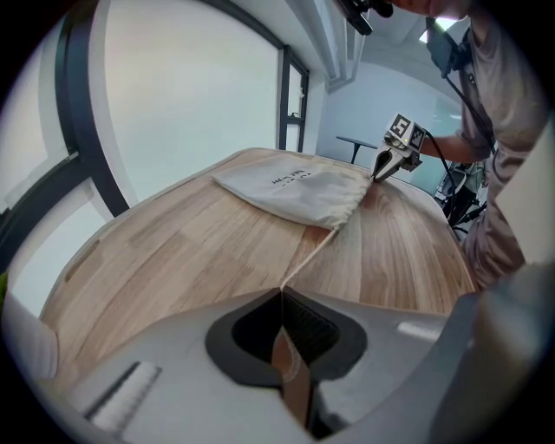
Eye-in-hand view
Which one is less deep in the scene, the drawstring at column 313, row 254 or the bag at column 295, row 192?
drawstring
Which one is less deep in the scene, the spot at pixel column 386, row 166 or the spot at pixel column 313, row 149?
spot at pixel column 386, row 166
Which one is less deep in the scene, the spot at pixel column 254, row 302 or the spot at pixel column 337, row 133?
spot at pixel column 254, row 302
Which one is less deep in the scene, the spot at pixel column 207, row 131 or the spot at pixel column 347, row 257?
spot at pixel column 347, row 257
